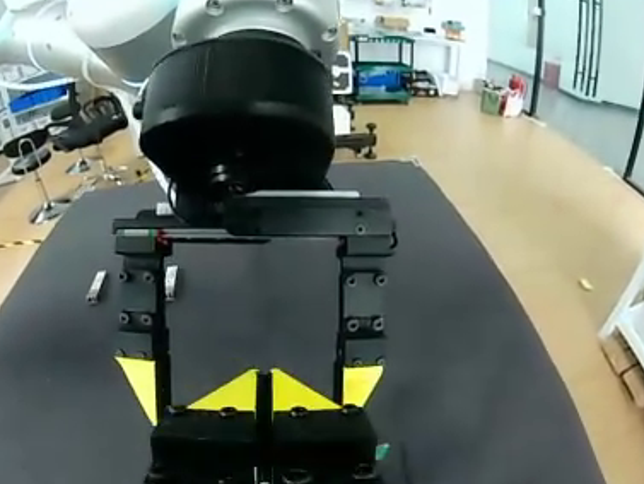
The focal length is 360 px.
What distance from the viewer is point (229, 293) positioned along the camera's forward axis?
0.395m

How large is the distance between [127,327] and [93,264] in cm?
35.7

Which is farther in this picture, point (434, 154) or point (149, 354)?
point (434, 154)

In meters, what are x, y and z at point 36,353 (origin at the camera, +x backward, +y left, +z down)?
(-0.304, 0.322, 0.130)

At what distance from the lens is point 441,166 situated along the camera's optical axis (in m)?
2.357

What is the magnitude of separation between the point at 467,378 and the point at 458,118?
3401 mm

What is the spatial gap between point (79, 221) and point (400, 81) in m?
3.695

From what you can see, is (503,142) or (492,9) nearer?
(503,142)

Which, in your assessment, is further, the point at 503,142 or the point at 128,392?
the point at 503,142

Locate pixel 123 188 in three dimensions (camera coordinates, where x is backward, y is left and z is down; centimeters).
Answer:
(-60.3, 37.0, -10.2)

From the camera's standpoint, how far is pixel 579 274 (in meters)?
1.468

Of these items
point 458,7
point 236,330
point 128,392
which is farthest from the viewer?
point 458,7

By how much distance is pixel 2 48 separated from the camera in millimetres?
279

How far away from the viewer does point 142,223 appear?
0.163m

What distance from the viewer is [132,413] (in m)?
0.267

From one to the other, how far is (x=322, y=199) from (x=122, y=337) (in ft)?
0.389

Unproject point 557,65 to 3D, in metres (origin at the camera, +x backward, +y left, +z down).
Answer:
(-2.988, -2.651, -1.889)

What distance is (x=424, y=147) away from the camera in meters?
2.613

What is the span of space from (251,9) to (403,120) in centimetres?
321.8

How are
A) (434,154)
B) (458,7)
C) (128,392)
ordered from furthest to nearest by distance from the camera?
(458,7)
(434,154)
(128,392)

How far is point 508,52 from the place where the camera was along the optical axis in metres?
3.623

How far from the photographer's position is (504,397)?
280 mm

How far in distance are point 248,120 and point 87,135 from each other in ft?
6.986
